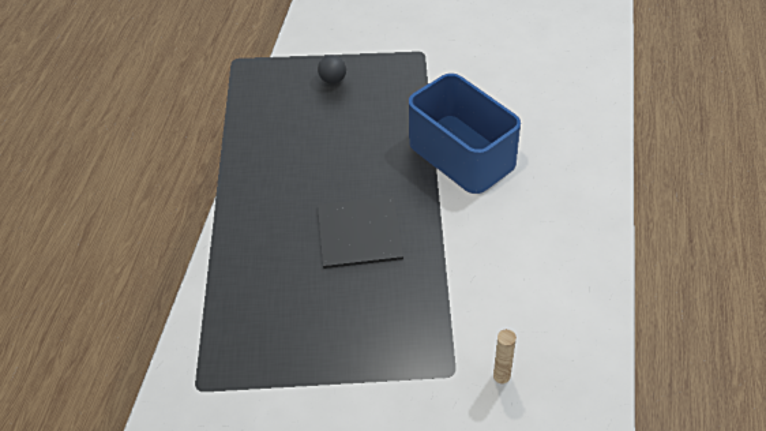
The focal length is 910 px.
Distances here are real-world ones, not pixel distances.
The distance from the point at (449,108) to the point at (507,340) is 401 mm.
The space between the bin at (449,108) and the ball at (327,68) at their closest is 136 mm.
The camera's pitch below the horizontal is 51 degrees.
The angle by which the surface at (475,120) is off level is 89 degrees.
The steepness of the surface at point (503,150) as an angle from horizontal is 90 degrees.
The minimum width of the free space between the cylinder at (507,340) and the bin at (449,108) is 246 mm.
